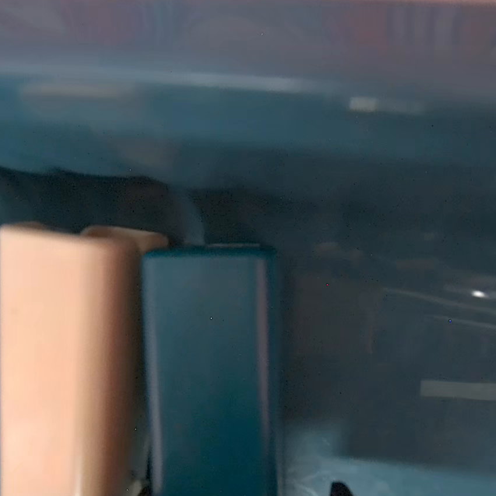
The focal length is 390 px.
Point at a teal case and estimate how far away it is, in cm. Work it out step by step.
Position in the image: (212, 405)
Edge pixels: (149, 438), (277, 438)
Span in pixels = 277 - 149 = 128 px
True span ≈ 2.9 cm
Distance from the camera = focal length × true span / span in pixels = 390 × 2.9 / 128 = 8.8 cm
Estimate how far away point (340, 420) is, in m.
0.109
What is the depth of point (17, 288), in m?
0.085
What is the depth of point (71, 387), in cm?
8.7
